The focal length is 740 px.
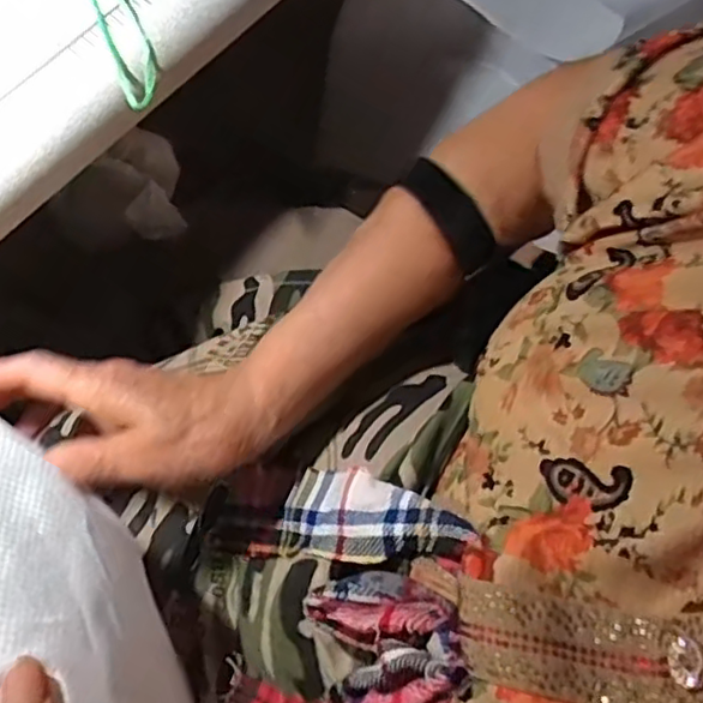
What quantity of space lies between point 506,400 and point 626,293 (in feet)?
0.189

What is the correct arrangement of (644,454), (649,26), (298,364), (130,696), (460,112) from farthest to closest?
1. (460,112)
2. (649,26)
3. (298,364)
4. (130,696)
5. (644,454)

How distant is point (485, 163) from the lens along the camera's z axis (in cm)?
36.1

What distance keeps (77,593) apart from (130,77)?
0.255 m

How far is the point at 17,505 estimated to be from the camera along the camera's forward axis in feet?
0.938

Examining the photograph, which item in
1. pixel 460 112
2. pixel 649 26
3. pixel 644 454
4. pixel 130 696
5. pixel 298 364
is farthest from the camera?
pixel 460 112

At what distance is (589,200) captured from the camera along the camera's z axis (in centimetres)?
34.4

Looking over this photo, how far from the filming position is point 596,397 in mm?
264

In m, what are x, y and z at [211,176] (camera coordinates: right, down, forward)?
(-0.202, -0.251, 1.032)

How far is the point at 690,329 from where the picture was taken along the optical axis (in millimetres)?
245

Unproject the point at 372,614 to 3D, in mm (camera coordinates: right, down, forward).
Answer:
(7, 103, 311)

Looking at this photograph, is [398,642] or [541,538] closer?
[541,538]

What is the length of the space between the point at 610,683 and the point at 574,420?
0.079 m

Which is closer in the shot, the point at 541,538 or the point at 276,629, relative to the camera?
the point at 541,538

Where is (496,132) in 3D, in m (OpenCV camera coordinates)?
(0.068, -0.107, 0.363)

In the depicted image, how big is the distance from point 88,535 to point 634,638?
200mm

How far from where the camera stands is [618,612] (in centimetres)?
24.4

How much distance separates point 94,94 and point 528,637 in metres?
0.316

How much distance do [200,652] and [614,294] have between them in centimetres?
30.1

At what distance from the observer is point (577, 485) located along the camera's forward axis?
262 millimetres

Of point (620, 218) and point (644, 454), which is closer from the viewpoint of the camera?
point (644, 454)

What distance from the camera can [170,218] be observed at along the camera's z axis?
1.855 ft

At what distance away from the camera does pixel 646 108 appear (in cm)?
30.5
